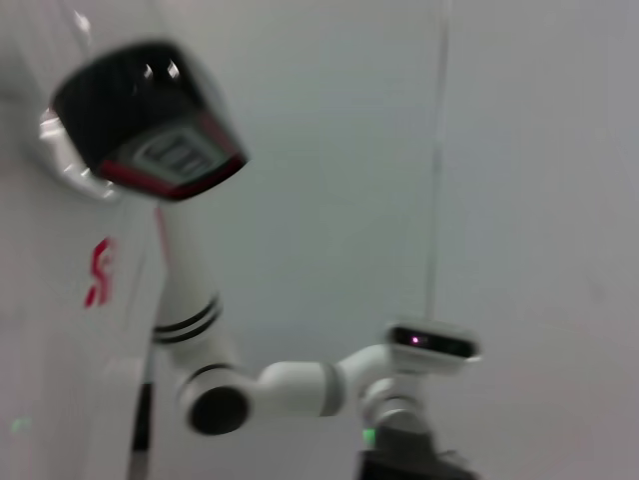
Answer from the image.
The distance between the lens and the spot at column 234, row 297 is 86 centimeters.
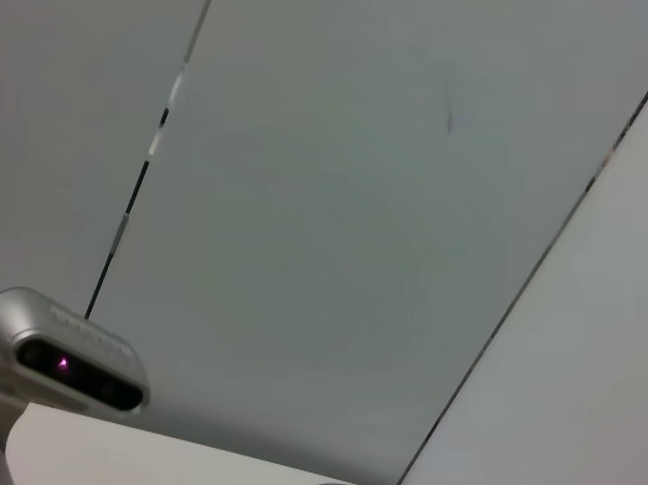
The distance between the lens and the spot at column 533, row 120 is 70 centimeters.
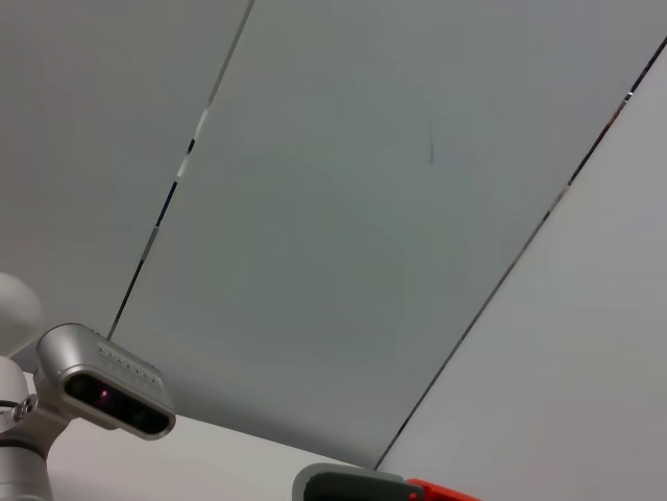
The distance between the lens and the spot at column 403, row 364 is 82 centimeters.
